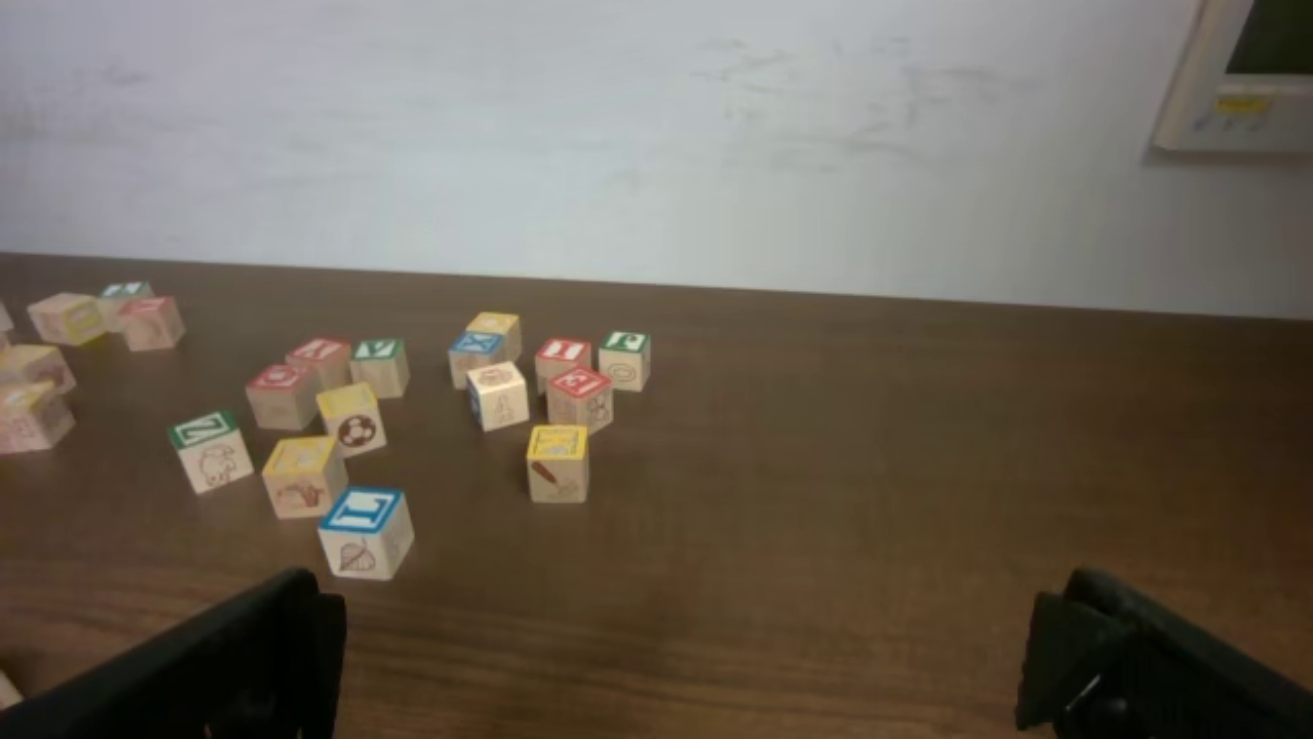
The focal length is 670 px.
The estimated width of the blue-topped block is 4 cm.
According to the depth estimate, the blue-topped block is 30 cm from the camera.
